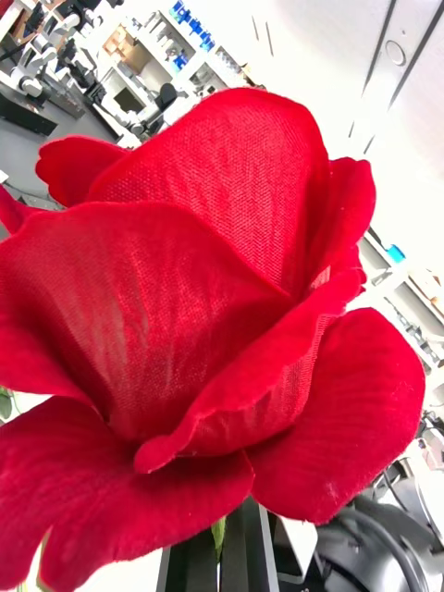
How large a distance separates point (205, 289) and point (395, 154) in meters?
5.231

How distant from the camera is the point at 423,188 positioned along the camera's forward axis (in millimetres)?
4477

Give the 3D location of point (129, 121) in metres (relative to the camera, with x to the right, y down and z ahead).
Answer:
(-0.527, -1.025, 2.112)

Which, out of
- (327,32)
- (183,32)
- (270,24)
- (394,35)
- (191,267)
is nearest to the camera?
(191,267)

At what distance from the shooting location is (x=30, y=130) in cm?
333.5

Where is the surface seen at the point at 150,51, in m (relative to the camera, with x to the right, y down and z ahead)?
(-0.821, -2.894, 4.235)

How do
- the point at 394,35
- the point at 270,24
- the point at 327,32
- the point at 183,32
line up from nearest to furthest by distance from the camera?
1. the point at 394,35
2. the point at 327,32
3. the point at 183,32
4. the point at 270,24

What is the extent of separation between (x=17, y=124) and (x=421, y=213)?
488.9 cm

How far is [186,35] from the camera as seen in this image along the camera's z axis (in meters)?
4.358

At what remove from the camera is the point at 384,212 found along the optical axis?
5.120m

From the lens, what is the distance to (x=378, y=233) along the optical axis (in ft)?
17.038

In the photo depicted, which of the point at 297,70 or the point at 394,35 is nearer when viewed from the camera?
the point at 394,35

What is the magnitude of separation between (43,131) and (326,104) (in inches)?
151.00

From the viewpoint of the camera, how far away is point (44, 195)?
2.689 m

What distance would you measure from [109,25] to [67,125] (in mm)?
1139

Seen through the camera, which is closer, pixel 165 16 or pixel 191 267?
pixel 191 267

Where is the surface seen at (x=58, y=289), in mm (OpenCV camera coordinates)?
(-34, -1, 76)

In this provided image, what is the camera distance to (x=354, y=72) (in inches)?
158.17

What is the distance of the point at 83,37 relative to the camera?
3693 mm

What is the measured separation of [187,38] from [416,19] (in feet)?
8.821

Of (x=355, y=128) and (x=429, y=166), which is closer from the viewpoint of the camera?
(x=429, y=166)

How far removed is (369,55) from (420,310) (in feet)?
10.193

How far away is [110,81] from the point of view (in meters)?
4.203
